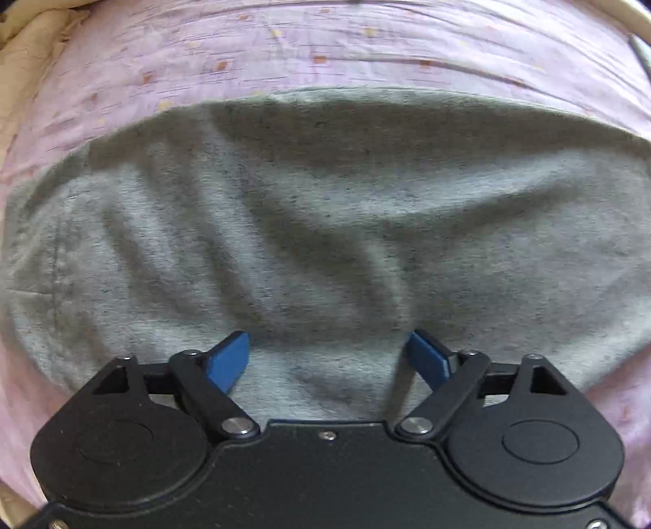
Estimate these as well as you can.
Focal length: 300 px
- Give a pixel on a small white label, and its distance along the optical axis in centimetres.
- not found
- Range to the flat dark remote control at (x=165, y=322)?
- no flat dark remote control visible
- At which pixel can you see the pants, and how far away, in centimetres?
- (x=317, y=227), 14.6 centimetres
